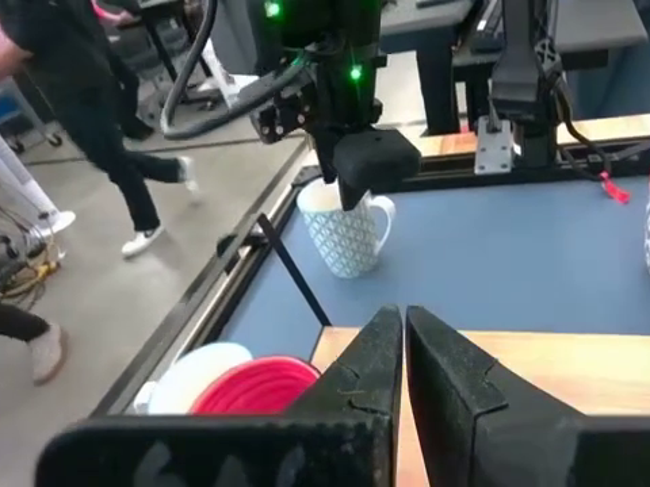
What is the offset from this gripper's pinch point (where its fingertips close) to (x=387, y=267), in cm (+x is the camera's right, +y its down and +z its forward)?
(5.8, 0.9, 42.2)

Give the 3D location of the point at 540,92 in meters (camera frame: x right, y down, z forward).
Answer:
(0.259, -0.181, 0.504)

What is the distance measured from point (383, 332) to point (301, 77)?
0.283m

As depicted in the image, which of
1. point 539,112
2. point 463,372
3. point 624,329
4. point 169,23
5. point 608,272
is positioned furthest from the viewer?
point 169,23

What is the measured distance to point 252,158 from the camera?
10.042 ft

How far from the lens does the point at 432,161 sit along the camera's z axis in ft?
2.215

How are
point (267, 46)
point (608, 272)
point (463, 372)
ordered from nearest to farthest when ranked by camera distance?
point (463, 372)
point (267, 46)
point (608, 272)

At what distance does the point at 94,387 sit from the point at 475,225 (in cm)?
171.4

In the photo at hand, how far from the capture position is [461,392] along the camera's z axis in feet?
0.204

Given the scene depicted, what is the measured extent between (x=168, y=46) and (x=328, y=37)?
14.976 feet

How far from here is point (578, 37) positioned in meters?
0.803

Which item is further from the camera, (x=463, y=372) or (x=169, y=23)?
(x=169, y=23)

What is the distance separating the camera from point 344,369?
7.1 centimetres

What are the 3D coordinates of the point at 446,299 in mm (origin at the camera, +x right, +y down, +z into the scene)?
(131, 61, 462)

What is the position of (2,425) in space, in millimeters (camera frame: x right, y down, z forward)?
(-1198, 681, 1724)

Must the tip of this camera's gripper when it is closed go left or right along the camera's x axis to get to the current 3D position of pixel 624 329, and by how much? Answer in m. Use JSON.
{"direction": "right", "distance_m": 0.250}

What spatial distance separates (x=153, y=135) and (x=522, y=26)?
4.024 m

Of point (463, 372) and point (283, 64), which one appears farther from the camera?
point (283, 64)

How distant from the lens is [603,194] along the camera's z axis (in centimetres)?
52.1

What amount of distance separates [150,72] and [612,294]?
489.0cm

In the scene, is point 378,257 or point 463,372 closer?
point 463,372

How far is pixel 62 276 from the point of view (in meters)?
2.498

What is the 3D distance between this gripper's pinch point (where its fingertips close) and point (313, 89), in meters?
0.271

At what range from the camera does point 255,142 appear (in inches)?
130.06

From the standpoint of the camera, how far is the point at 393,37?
92.0 cm

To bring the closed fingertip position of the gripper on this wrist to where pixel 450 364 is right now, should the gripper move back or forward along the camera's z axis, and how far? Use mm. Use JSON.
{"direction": "back", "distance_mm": 37}

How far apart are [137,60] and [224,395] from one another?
4908 millimetres
